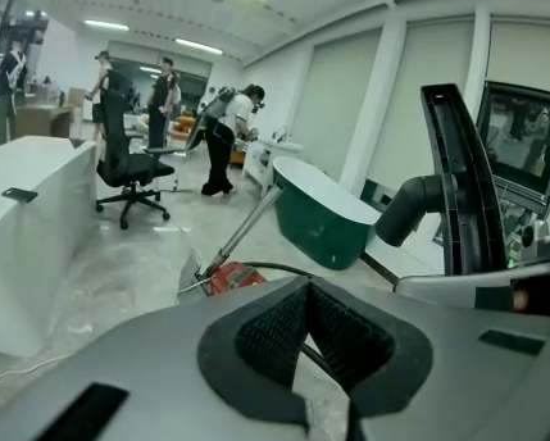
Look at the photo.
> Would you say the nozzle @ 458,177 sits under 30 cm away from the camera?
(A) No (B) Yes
B
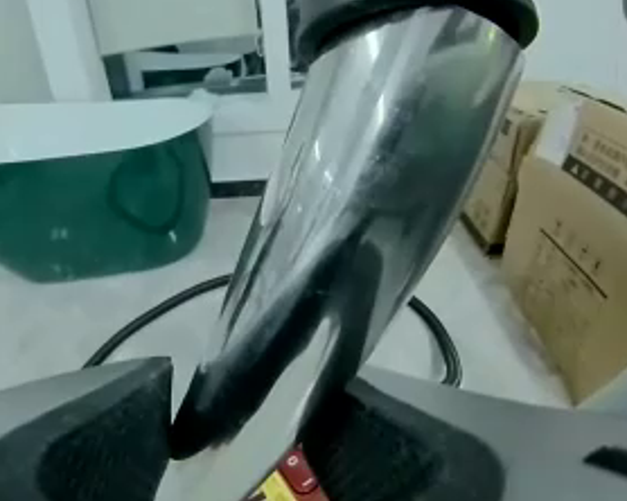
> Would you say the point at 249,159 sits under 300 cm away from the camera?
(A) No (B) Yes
B
